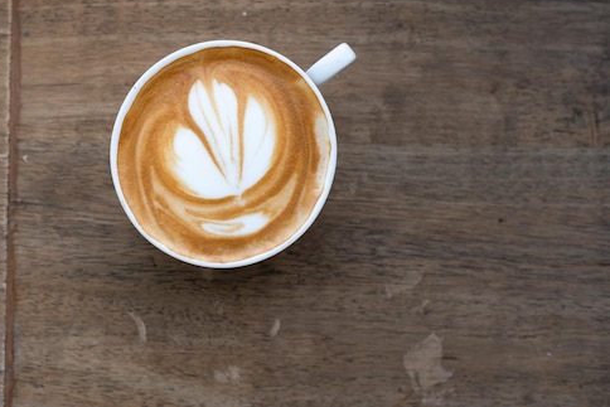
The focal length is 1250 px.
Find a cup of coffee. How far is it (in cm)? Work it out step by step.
Location: (226, 151)
Edge pixels: (140, 232), (347, 45)
Size in pixels = sqrt((347 - 140)**2 + (232 - 45)**2) = 279 px
Physical size ~ 11.7 cm
Depth = focal length * physical size / size in pixels = 1250 * 11.7 / 279 = 52.4 cm
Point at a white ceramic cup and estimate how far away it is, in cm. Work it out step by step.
Location: (309, 76)
Edge pixels: (132, 222), (352, 51)
Size in pixels = sqrt((352 - 132)**2 + (222 - 51)**2) = 279 px
Physical size ~ 11.7 cm
Depth = focal length * physical size / size in pixels = 1250 * 11.7 / 279 = 52.4 cm
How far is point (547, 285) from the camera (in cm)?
56.6
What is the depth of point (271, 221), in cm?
52.8
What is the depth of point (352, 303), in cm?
56.5
